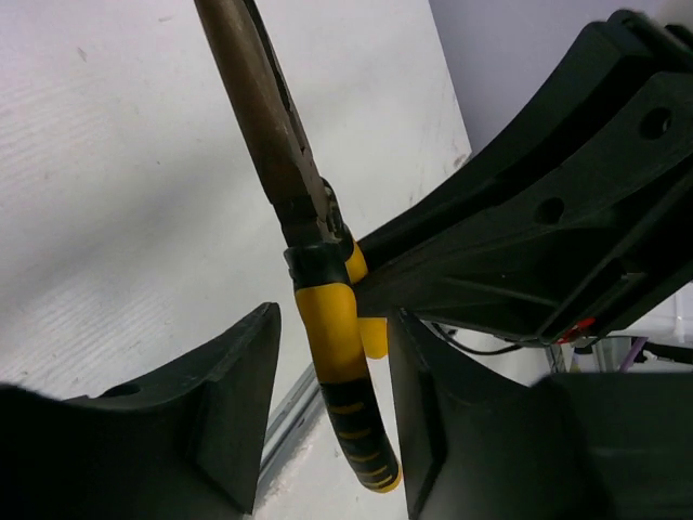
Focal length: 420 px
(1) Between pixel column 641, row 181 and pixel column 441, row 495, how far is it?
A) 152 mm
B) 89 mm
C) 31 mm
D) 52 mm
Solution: B
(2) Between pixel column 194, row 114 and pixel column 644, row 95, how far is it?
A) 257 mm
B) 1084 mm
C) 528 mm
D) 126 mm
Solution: A
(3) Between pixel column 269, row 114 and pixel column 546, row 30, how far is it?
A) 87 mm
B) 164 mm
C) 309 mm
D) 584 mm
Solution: D
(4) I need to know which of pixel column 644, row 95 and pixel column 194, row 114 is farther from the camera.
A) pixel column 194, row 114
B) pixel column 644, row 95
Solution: A
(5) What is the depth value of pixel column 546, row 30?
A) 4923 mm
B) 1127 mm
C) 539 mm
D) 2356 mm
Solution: C
